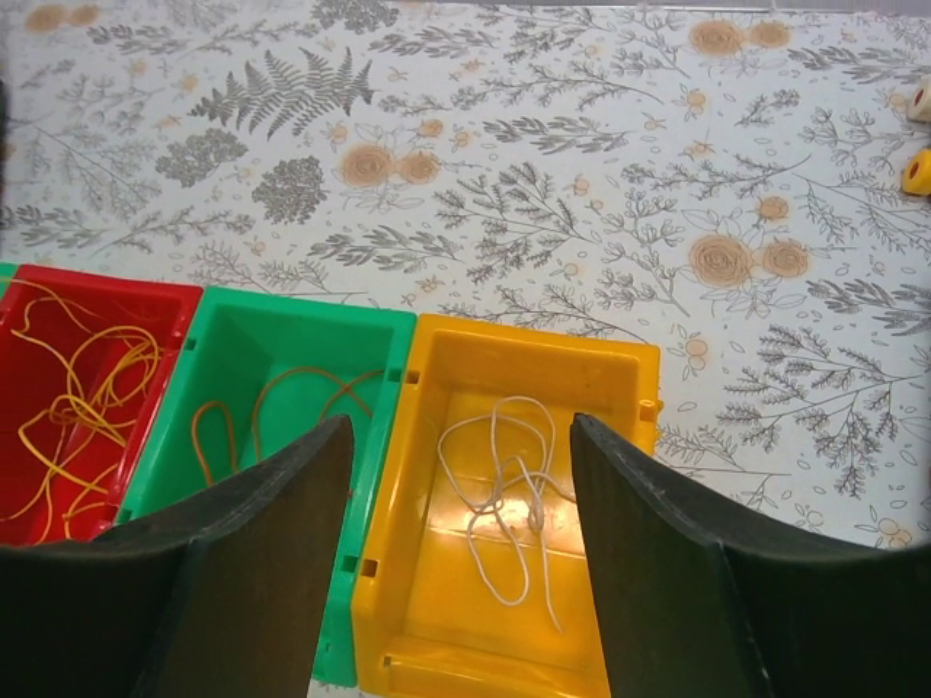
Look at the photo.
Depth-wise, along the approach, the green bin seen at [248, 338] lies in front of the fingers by 141 millimeters.
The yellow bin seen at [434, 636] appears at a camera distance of 303 millimeters.
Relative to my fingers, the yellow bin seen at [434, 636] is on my left.
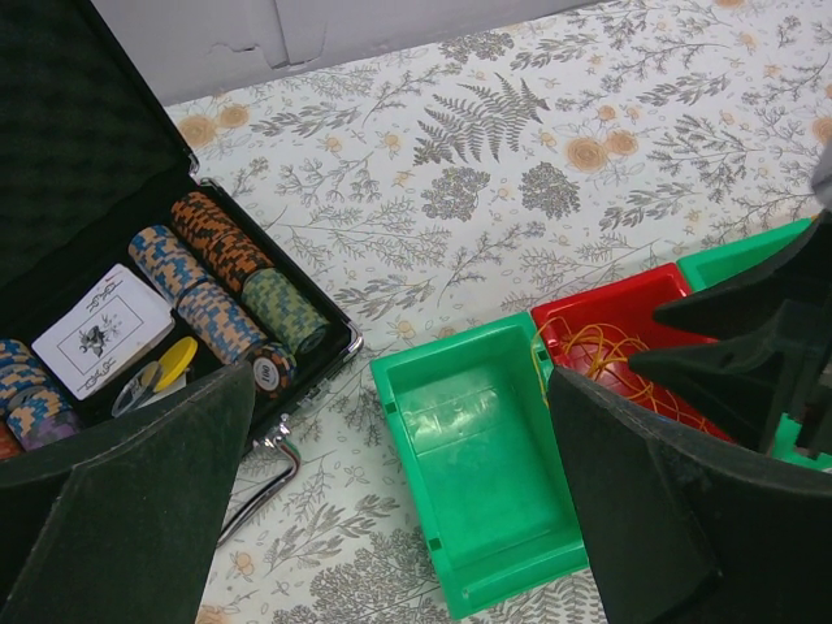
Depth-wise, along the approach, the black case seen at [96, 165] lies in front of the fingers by 258 millimeters.
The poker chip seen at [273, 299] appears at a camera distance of 397 millimeters.
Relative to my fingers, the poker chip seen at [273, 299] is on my left.
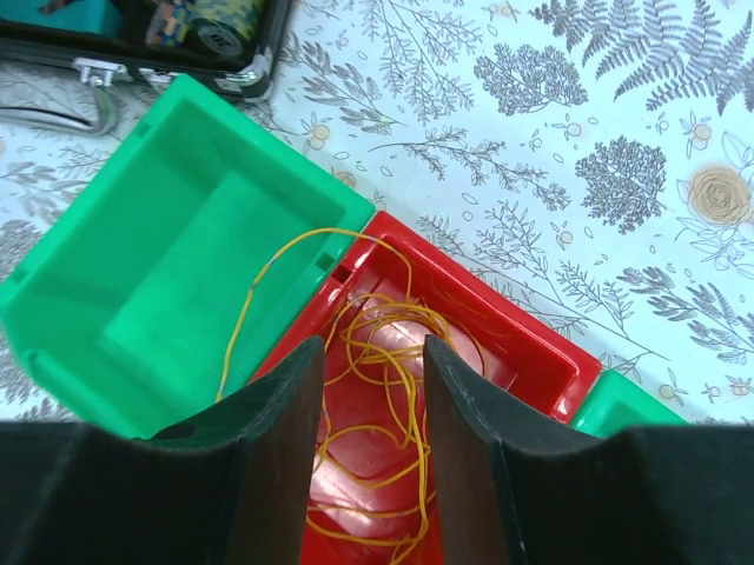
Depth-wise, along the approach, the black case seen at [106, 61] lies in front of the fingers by 200 millimeters.
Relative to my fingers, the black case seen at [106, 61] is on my left.
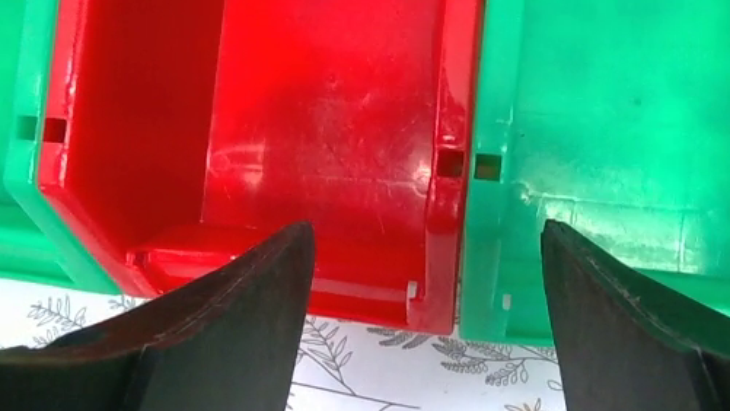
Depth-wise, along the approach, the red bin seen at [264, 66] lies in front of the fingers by 100 millimeters.
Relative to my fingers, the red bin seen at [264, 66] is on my left.
